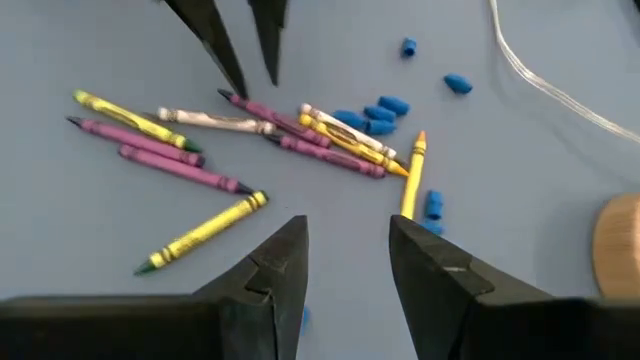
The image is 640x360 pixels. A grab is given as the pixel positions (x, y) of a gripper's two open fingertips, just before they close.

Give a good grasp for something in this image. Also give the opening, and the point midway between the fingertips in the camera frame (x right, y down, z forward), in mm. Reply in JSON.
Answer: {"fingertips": [[446, 94], [467, 77]], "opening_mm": 30, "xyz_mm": [121, -81, 280]}

